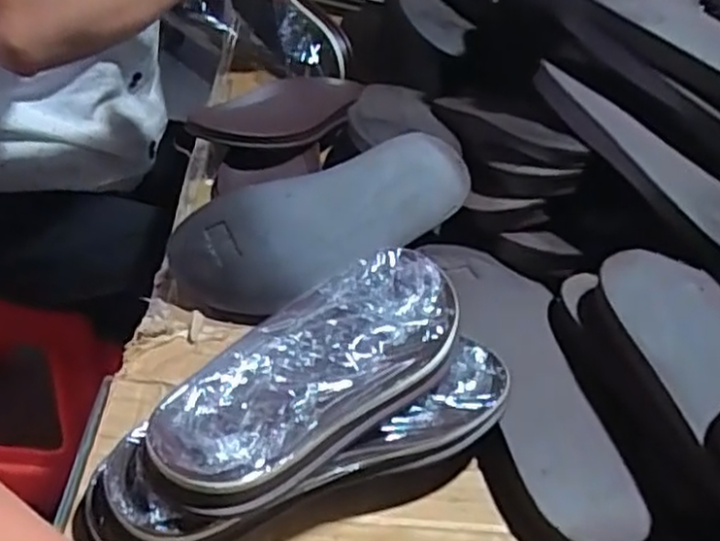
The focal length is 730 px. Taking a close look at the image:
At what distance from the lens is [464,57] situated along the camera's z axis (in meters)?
0.708

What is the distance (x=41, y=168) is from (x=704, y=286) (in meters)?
0.695

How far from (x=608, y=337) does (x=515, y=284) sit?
0.075 metres

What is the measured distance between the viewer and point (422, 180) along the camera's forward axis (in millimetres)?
502

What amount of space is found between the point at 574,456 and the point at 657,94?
24.6 cm

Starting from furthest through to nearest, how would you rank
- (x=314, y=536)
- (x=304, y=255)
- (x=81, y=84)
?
1. (x=81, y=84)
2. (x=304, y=255)
3. (x=314, y=536)

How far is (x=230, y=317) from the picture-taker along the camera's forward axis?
1.469 ft

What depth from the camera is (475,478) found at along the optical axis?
39.8 centimetres

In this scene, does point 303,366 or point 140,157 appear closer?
point 303,366

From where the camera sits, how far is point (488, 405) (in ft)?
1.249

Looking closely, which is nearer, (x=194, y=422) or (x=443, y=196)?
(x=194, y=422)

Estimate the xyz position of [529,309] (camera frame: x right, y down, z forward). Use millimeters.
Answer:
(104, 23, 458)

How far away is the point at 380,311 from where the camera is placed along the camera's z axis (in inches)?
15.99

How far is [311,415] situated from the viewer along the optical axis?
0.321 m

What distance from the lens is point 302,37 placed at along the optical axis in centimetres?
73.1

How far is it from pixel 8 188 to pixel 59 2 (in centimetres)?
30.2

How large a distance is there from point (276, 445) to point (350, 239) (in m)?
0.187

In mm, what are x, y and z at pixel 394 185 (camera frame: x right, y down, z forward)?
(23, -58, 493)

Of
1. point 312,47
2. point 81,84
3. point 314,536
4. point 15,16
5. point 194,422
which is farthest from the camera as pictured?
point 81,84

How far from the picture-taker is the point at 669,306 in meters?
0.407

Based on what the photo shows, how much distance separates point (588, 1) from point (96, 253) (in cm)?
59.9

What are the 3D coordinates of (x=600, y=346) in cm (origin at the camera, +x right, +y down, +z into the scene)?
(13.4, 4.2, 42.0)

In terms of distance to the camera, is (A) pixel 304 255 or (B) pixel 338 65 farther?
(B) pixel 338 65
